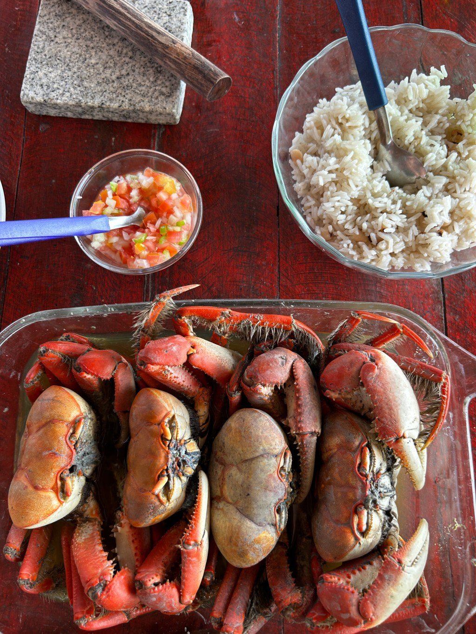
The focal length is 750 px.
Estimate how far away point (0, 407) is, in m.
0.441
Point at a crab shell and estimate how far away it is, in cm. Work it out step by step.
Location: (248, 486)
Edge pixels: (245, 567), (253, 409)
Span in the image = √((253 - 245)² + (567 - 409)²) = 158 px
Actual span ≈ 8.1 cm
Depth = focal length × actual span / span in the image = 750 × 8.1 / 158 = 38.4 cm
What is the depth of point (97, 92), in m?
0.488
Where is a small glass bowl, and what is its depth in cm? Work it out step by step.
Location: (130, 167)
Edge pixels: (76, 236), (188, 171)
Span in the image = √((188 - 76)² + (236 - 171)²) = 129 px
Actual span ≈ 8.5 cm
Depth = focal length × actual span / span in the image = 750 × 8.5 / 129 = 49.4 cm
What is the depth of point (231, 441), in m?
0.394
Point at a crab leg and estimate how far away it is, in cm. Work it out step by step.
Location: (248, 326)
Edge pixels: (175, 315), (319, 339)
Span in the image = √((319 - 175)² + (339 - 315)²) = 146 px
Actual span ≈ 8.1 cm
Depth = focal length × actual span / span in the image = 750 × 8.1 / 146 = 41.6 cm
